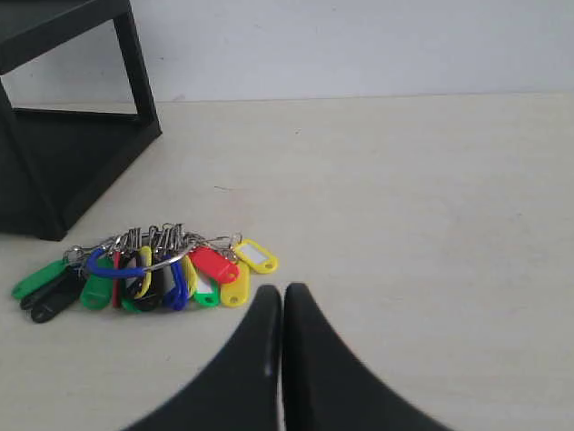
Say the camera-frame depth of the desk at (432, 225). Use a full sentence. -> Along the camera's viewing axis, the desk at (432, 225) is 416 mm out.
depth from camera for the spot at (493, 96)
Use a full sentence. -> Looking through the camera, the spot at (493, 96) is about 628 mm away.
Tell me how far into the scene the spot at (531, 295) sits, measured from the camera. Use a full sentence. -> The camera is separated from the spot at (531, 295) by 347 mm.
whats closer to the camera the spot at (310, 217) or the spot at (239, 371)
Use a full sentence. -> In the depth comparison of the spot at (310, 217) and the spot at (239, 371), the closer one is the spot at (239, 371).
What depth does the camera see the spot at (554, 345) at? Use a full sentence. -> The camera sees the spot at (554, 345) at a depth of 312 mm.
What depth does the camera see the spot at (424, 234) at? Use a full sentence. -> The spot at (424, 234) is at a depth of 408 mm.
